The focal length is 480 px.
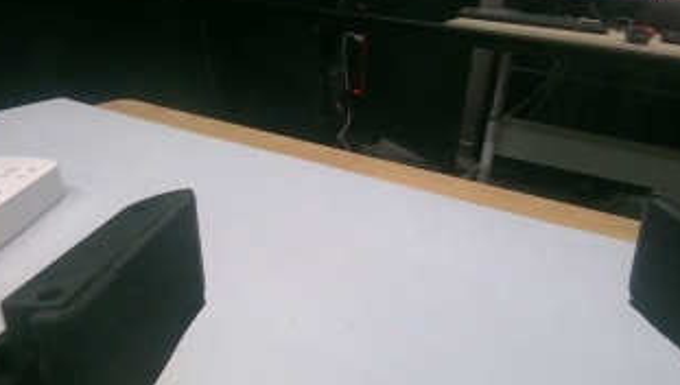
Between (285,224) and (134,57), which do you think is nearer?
(285,224)

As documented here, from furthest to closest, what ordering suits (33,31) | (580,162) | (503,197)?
(580,162)
(33,31)
(503,197)

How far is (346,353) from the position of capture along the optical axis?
0.934ft

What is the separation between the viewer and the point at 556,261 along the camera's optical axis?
387mm

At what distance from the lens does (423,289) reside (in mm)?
345

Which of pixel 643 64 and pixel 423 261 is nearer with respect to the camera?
pixel 423 261

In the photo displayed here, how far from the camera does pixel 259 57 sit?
5.648 feet

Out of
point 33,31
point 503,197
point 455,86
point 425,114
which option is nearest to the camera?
point 503,197

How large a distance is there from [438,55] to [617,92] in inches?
30.79

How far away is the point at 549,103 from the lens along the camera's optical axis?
211.4cm

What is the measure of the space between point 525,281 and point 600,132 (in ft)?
6.484

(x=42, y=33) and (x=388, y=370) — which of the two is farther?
(x=42, y=33)

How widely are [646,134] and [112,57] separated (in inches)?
80.89

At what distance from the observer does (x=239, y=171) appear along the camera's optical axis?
507 mm

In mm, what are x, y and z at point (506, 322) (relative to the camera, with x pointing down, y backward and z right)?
(87, -317, 112)

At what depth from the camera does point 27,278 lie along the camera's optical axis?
32.6 cm

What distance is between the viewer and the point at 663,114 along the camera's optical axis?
186.9cm

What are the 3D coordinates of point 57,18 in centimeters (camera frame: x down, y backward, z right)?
(-47.6, -131.4, -77.0)

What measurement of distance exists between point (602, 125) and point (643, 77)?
253mm

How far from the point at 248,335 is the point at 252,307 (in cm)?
2.6

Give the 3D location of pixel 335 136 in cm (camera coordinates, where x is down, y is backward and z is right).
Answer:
(-26.0, -221.4, -1.7)

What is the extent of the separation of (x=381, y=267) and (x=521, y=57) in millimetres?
2043

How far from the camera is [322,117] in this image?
206.5cm
